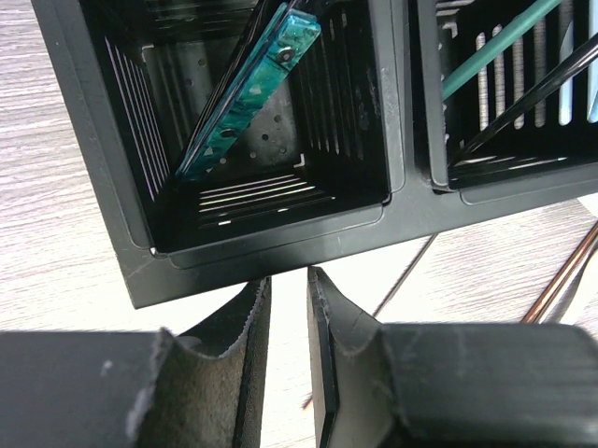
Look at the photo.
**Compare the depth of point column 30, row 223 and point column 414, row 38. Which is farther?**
point column 30, row 223

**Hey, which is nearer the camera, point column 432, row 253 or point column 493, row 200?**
point column 493, row 200

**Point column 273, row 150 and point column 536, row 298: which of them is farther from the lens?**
point column 536, row 298

